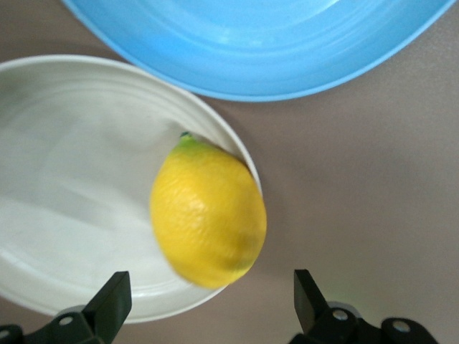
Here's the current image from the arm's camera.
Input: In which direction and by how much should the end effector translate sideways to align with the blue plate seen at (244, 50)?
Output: Just about 18 mm right.
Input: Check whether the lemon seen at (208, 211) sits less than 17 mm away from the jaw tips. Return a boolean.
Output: False
